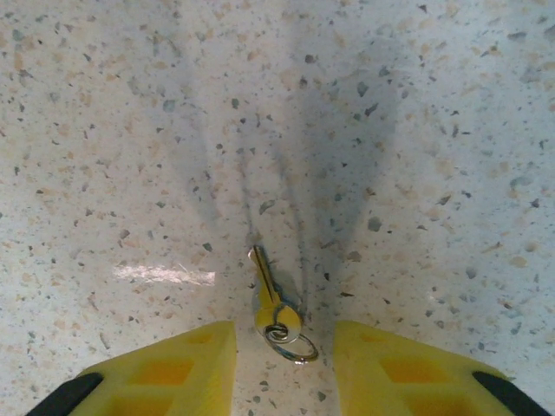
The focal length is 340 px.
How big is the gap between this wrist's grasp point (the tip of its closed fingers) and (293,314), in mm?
7

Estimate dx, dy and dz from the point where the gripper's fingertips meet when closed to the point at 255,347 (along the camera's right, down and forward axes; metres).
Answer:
(-0.009, 0.007, 0.011)

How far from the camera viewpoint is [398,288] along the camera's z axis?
0.092 meters

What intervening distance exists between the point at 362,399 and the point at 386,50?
0.245 feet

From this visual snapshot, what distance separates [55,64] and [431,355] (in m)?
0.117

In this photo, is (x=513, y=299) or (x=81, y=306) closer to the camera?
(x=513, y=299)

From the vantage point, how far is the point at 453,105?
78 millimetres

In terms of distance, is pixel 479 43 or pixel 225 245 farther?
pixel 225 245

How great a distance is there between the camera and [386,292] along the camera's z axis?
93mm

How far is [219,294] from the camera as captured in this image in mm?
101

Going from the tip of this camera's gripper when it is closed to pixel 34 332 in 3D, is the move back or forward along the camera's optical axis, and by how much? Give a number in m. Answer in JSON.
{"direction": "forward", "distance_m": 0.024}

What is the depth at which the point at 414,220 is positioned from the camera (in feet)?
0.284

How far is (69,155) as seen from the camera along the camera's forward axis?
0.097m

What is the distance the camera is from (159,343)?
77mm

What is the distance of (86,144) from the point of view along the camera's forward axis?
95mm

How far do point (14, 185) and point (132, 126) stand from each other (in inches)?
1.77

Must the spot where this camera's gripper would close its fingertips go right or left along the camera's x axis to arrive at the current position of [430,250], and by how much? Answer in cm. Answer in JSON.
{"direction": "right", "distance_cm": 3.8}

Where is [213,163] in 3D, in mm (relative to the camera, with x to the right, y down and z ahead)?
(-17, -13, 91)

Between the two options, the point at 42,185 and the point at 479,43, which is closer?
the point at 479,43

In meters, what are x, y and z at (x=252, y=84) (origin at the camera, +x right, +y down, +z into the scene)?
(-0.006, -0.032, 0.084)

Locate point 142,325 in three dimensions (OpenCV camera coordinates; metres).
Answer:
(-0.044, 0.037, 0.109)

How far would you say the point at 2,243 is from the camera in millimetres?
109

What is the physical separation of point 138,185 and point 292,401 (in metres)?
0.082

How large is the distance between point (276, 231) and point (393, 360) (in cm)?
4.2

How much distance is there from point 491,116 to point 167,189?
0.084m
